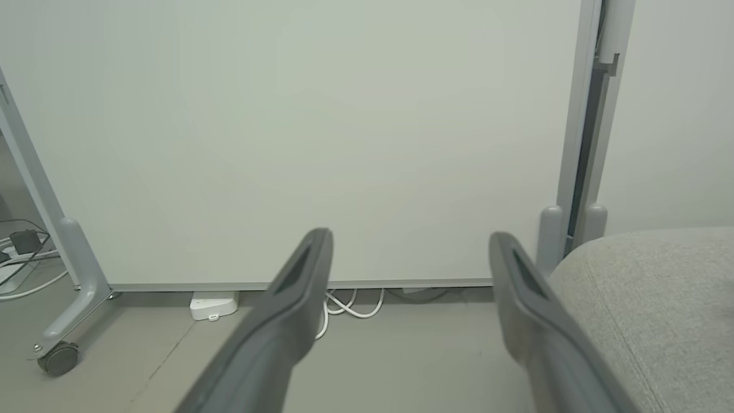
What is the distance between the camera and the spot at (307, 374), in meters? Answer in JSON.
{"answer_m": 0.719}
Which one's nearer, the spot at (85, 391) or the spot at (519, 273)? Answer in JSON.
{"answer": "spot at (519, 273)"}
how far is it the spot at (307, 374) to the spot at (85, 391)
Report lengths in meters. Answer in JSON.
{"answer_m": 0.405}
nearer the camera? the spot at (463, 217) or the spot at (411, 296)
Answer in JSON.
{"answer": "spot at (463, 217)"}
Tell me how far it is between the spot at (411, 296) and the spot at (463, 217). Report lengths in meters. Answer in JSON.
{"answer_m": 0.244}
For this image, determine the depth of the spot at (40, 28). Report lengths in meters. Answer in JSON.
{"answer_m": 0.686}
